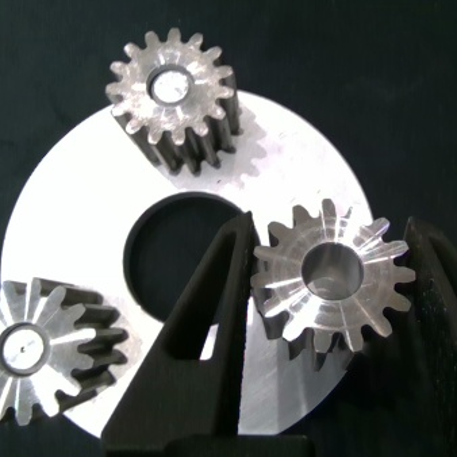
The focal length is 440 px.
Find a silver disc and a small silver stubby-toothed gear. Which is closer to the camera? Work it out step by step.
Silver disc: at (95, 184), depth: about 16.3 cm
Small silver stubby-toothed gear: at (38, 352), depth: about 12.5 cm
Compare the depths: 12.5 < 16.3
Closer to the camera: small silver stubby-toothed gear
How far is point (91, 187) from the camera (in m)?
0.16
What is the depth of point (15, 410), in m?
0.12
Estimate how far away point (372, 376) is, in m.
0.16
